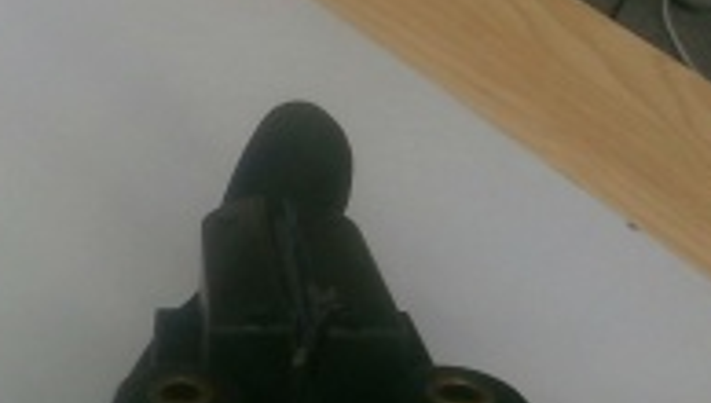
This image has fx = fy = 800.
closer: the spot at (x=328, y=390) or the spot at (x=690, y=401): The spot at (x=328, y=390).
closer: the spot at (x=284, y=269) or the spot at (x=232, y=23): The spot at (x=284, y=269).
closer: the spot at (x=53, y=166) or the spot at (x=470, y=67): The spot at (x=53, y=166).
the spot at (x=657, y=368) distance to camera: 24.6 cm.
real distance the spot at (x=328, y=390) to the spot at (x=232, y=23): 21.2 cm.
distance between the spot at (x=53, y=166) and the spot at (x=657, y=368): 18.5 cm.
